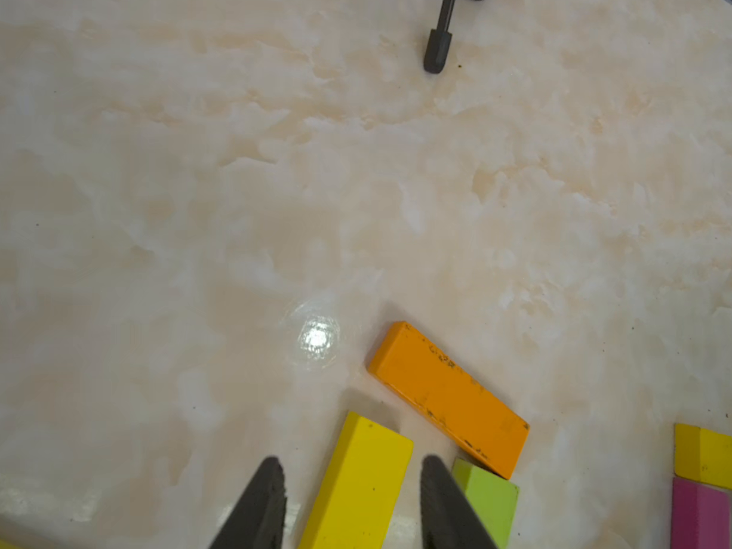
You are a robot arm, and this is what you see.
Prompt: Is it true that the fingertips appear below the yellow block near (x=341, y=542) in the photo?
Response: no

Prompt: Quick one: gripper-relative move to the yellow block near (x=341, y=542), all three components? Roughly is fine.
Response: left by 5 mm / down by 83 mm / forward by 33 mm

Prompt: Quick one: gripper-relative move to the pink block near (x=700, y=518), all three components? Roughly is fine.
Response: right by 200 mm / down by 143 mm / forward by 79 mm

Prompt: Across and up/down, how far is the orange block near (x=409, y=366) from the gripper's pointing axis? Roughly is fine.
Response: right by 26 mm / down by 40 mm

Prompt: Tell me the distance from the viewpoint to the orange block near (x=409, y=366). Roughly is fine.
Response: about 188 mm

